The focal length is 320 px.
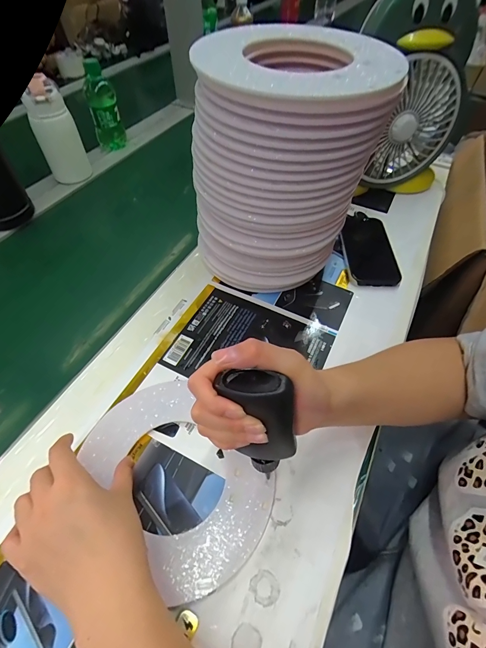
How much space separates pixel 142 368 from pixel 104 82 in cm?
63.7

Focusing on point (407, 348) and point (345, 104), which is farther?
point (407, 348)

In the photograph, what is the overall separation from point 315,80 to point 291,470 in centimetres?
36.4

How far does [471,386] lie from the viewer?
1.053 ft

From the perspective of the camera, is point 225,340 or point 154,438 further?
point 225,340

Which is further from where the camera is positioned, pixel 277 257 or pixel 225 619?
pixel 277 257

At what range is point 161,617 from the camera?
212mm

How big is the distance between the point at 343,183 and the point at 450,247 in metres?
0.428

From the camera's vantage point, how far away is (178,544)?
0.281m

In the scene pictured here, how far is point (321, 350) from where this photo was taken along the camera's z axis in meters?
0.415

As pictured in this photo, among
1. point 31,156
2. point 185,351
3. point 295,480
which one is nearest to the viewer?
point 295,480

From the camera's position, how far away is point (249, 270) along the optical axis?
1.424ft

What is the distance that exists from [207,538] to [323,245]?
1.144ft

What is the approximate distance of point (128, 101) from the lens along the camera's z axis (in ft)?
5.098

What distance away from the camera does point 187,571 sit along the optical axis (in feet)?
0.889

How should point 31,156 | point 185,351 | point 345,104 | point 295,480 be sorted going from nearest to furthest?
point 345,104 < point 295,480 < point 185,351 < point 31,156

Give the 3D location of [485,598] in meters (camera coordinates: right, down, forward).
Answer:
(0.161, 0.182, 0.215)

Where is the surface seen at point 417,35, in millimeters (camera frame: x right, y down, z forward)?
(260, -431, 482)

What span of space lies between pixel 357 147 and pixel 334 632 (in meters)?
0.512

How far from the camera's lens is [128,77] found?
144.2 cm

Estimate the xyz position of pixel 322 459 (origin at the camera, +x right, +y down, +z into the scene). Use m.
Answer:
(0.083, 0.143, 0.339)

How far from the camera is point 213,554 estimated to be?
27.8cm

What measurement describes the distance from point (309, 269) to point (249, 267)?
0.087m
